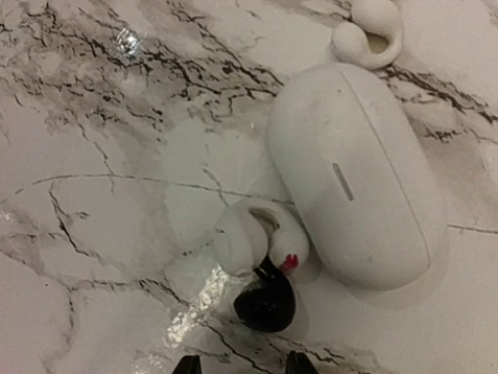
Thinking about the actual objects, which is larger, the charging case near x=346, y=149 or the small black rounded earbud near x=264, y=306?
the charging case

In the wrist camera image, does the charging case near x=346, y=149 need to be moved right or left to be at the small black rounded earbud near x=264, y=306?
left

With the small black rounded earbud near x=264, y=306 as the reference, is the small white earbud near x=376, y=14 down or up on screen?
up

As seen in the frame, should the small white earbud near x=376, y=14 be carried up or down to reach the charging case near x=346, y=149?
down

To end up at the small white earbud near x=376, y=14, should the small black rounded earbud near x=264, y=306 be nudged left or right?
right

